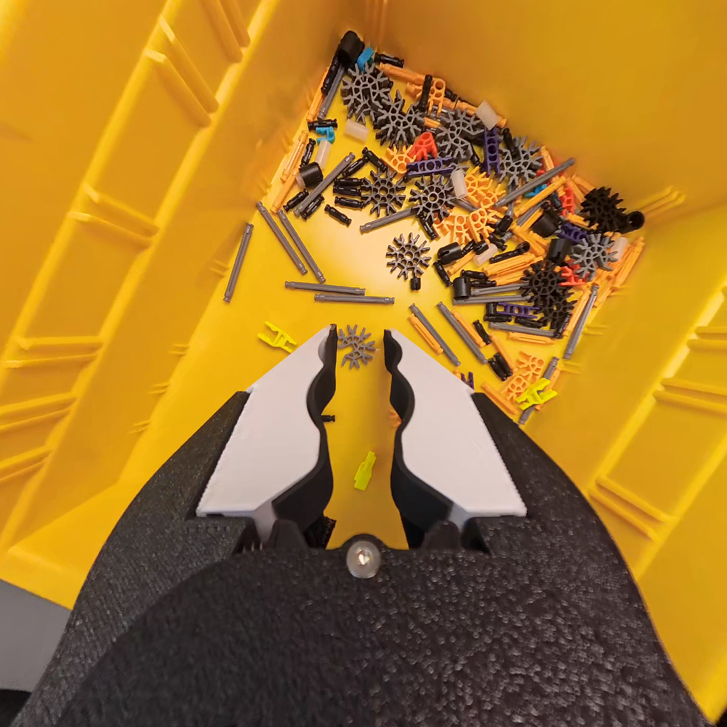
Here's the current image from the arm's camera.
The spot at pixel (710, 590) has a depth from the camera of 85 mm.
From where the picture was taken, the spot at pixel (2, 545) is about 117 mm away.
The distance from the camera to the yellow bin near (118, 275) is 106 mm.
In the real scene, the yellow-green clip near (365, 470) and the yellow bin near (118, 275) are separated by 136 mm, point to point.
Between the spot at pixel (715, 135) and the spot at pixel (22, 117), the greater distance from the camera belongs to the spot at pixel (715, 135).
The scene depth at the spot at pixel (3, 509) is 110 mm.
